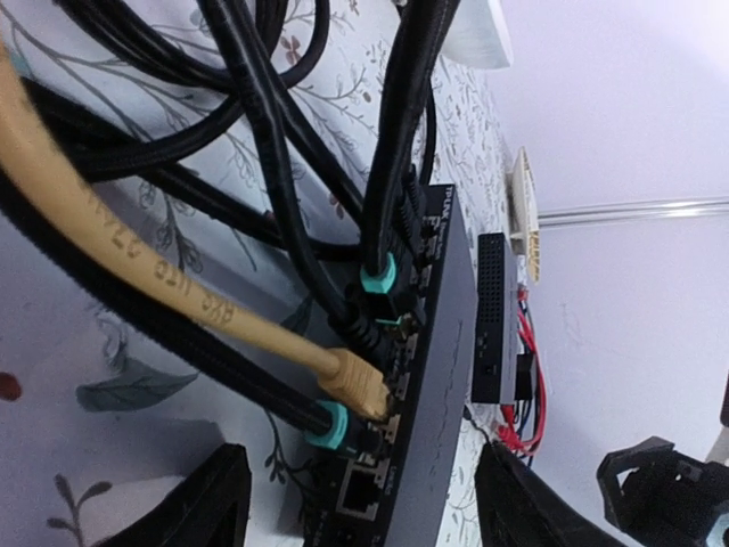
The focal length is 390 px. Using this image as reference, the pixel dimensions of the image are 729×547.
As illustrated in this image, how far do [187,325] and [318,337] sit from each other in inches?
3.17

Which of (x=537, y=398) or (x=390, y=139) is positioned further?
(x=537, y=398)

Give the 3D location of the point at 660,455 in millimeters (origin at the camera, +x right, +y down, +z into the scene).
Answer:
(187, 117, 173)

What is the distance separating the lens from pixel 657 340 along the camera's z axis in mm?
610

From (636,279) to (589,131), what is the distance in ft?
1.094

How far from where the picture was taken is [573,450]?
1.986 ft

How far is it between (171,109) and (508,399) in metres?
0.367

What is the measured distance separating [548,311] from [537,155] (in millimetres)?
323

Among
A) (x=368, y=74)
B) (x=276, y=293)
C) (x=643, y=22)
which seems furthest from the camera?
(x=643, y=22)

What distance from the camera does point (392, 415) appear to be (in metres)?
0.116

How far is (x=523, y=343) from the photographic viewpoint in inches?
21.76

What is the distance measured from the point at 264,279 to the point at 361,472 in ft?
0.217

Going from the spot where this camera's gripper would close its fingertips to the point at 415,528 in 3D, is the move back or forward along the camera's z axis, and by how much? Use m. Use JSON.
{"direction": "forward", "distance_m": 0.028}

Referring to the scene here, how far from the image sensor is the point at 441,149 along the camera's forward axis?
0.282 meters

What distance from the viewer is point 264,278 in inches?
4.50

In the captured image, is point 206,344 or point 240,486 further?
point 240,486

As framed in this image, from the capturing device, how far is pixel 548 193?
2.522 feet

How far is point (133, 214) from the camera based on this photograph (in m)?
0.077

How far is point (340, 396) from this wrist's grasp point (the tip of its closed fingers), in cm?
2.0

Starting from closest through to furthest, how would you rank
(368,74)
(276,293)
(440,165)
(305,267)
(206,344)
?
1. (206,344)
2. (305,267)
3. (276,293)
4. (368,74)
5. (440,165)

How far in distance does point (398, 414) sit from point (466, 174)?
27.8 cm

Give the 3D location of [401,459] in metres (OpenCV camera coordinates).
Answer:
(0.012, 0.058, 0.107)

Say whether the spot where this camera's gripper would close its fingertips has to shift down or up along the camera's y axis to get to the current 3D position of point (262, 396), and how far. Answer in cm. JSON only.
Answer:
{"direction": "up", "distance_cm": 2.7}

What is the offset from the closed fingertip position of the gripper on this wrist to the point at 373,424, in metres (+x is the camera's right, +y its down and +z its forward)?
(0.003, -0.003, 0.021)

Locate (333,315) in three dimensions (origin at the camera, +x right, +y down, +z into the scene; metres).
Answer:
(-0.007, 0.012, 0.099)

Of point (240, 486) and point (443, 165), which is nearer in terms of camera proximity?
point (240, 486)

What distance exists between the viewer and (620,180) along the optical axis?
67.5 cm
